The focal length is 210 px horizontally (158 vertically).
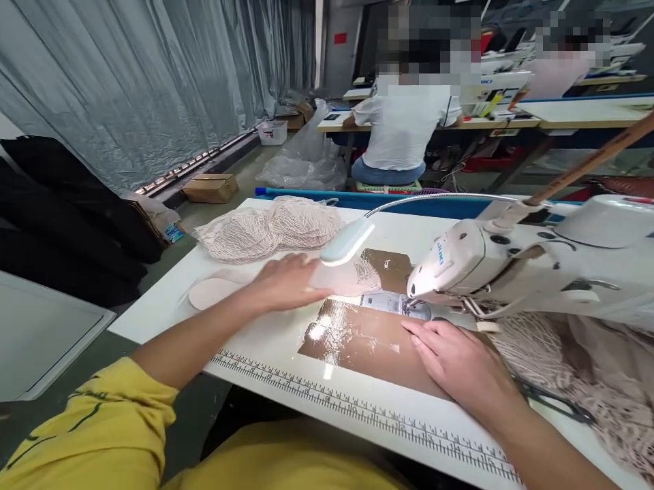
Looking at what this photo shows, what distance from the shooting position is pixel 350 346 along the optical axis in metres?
0.32

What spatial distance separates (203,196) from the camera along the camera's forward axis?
1699 millimetres

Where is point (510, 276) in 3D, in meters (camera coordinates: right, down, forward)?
(0.143, 0.034, 0.215)

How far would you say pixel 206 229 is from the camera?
1.369 ft

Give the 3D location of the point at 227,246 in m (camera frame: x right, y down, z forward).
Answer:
(-0.208, 0.003, 0.408)

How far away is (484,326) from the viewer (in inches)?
9.93

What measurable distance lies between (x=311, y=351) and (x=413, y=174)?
4.022 ft

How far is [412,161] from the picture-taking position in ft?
3.69

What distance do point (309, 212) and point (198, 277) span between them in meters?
0.28

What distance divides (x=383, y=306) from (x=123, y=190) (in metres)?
1.86

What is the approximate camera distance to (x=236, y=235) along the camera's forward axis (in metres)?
0.41

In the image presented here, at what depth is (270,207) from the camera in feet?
1.45

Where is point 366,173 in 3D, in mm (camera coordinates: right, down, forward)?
(190, -505, 1212)

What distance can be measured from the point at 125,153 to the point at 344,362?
199.8 cm

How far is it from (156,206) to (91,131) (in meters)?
0.66

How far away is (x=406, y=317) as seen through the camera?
37.2cm

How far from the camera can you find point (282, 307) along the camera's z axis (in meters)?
0.25
